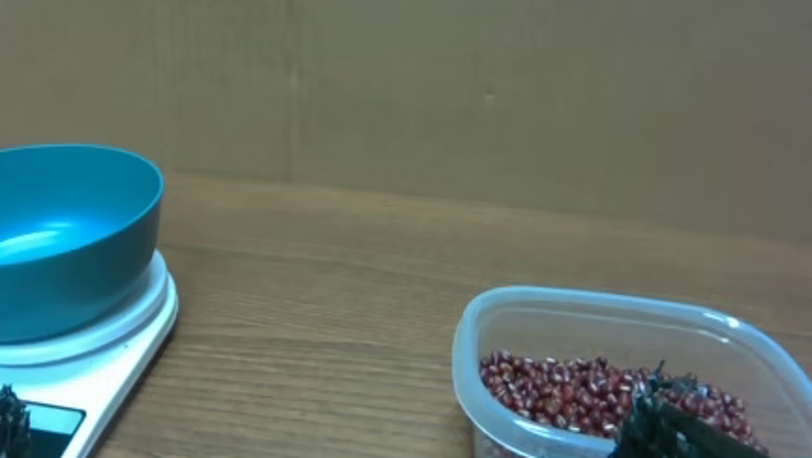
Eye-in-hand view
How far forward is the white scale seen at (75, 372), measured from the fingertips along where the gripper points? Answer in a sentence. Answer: Looking down the gripper's axis, the fingertips are behind the white scale seen at (75, 372) by 197mm.
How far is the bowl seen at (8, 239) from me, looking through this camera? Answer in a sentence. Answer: The range from the camera to the bowl seen at (8, 239) is 425mm.
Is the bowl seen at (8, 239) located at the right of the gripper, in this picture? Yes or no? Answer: No.
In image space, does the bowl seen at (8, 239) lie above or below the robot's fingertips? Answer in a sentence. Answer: In the photo, the bowl seen at (8, 239) is above the robot's fingertips.
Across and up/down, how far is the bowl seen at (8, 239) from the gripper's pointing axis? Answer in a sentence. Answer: In the gripper's own frame, pointing the fingers straight at the bowl seen at (8, 239) calls for a shift of 225mm to the left and 129mm down.
